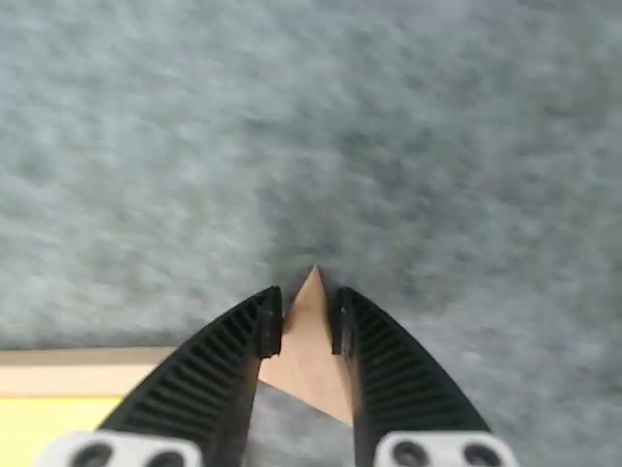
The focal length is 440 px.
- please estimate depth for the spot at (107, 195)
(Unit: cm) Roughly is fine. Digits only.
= 11
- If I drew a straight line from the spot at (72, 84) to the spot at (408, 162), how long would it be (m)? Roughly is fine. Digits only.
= 0.08
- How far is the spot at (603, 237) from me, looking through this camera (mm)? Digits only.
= 109
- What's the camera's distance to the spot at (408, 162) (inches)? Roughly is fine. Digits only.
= 4
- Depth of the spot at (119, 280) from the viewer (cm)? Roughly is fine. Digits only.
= 12
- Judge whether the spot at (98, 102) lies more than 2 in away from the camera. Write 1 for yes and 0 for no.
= 1
